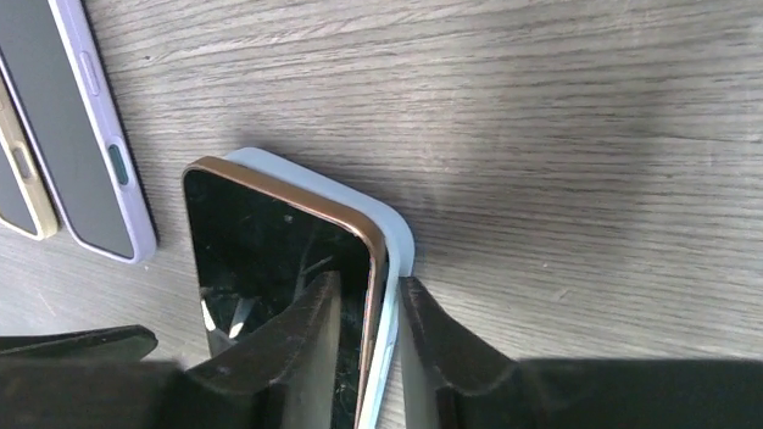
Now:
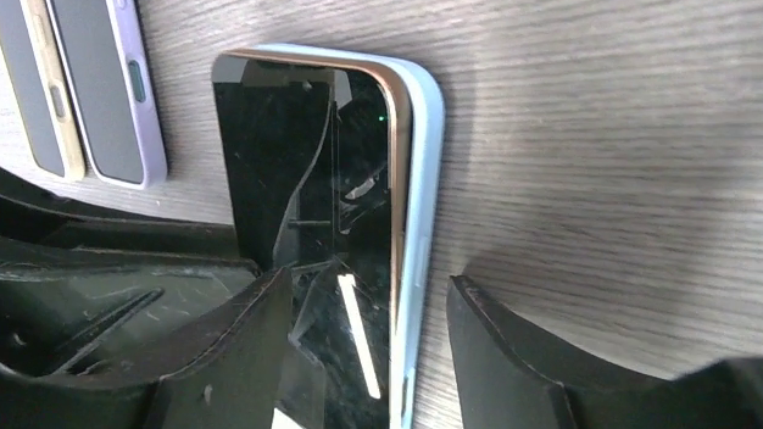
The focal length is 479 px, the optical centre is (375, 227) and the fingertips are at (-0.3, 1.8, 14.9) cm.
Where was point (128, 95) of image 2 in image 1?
[111, 179]
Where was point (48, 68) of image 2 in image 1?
[7, 131]
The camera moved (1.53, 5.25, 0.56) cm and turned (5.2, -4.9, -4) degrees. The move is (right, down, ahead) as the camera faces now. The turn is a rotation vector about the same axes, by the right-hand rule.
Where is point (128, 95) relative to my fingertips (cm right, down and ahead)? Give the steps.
Match in image 1: (111, 179)
Lens distortion: small
Without the rotation = (111, 179) rotated by (-5.2, 4.9, 4) degrees = (166, 208)
Disparity in y = 208 - 95 = 113 px
Pixels from centre = 208 - 227 = -19 px
Depth = (focal length · move down - pixels from centre · move ahead) / disparity = (479 · 5.25 - (-19) · 0.56) / 113 = (2514.75 - (-10.64)) / 113 = 2525.39 / 113 = 22.3 cm
Right of the camera = (x - centre x) · depth / focal length = (128 - 375) · 22.3 / 479 = -11.5 cm
Down from the camera = (y - centre y) · depth / focal length = (95 - 227) · 22.3 / 479 = -6.1 cm
Offset = (right, down, depth) - fingertips = (-11.5, -6.1, 22.3) - (-0.3, 1.8, 14.9) = (-11.2, -7.9, 7.4) cm
If I closed now, would that point be between the fingertips? no
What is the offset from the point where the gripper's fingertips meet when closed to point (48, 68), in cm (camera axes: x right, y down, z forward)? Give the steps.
Match in image 1: (7, 131)
Lens distortion: small
Without the rotation = (7, 131) rotated by (-5.2, 4.9, 4) degrees = (79, 158)
Disparity in y = 158 - 68 = 90 px
Pixels from centre = 158 - 227 = -69 px
Depth = (focal length · move down - pixels from centre · move ahead) / disparity = (479 · 5.25 - (-69) · 0.56) / 90 = (2514.75 - (-38.64)) / 90 = 2553.39 / 90 = 28.4 cm
Right of the camera ≈ -19.8 cm
Down from the camera ≈ -9.5 cm
Offset = (right, down, depth) - fingertips = (-19.8, -9.5, 28.4) - (-0.3, 1.8, 14.9) = (-19.5, -11.3, 13.5) cm
If I closed now, would that point be between the fingertips? no
